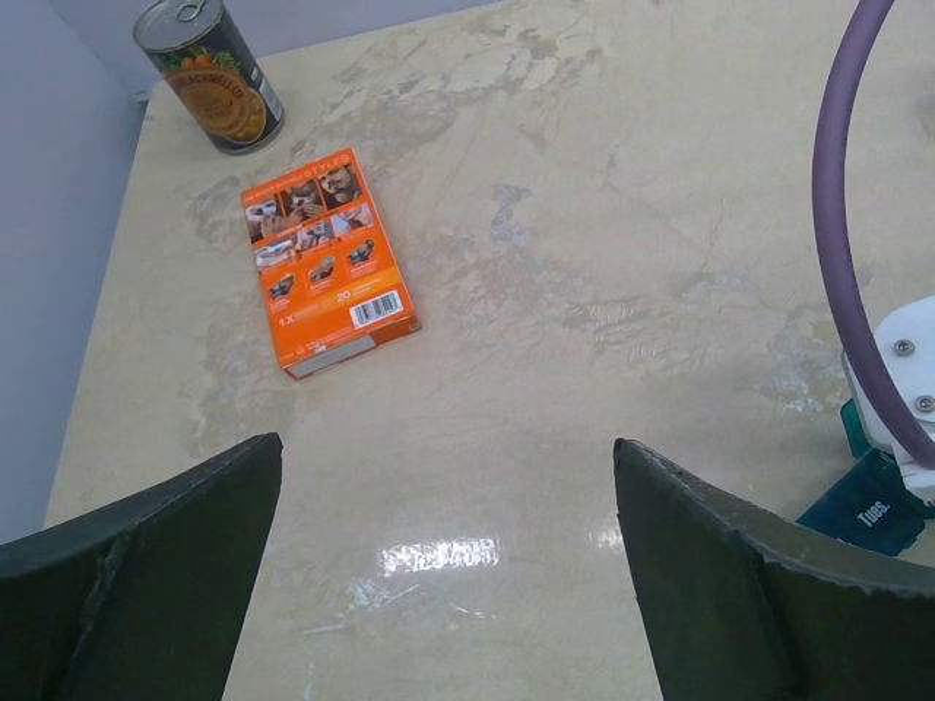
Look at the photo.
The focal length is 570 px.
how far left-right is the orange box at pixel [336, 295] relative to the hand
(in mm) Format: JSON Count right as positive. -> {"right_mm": -88}
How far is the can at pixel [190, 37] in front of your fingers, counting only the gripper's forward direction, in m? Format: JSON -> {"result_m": 0.384}
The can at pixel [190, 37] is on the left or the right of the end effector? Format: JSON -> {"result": "left"}
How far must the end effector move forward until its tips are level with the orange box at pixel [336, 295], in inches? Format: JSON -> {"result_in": 8.5}
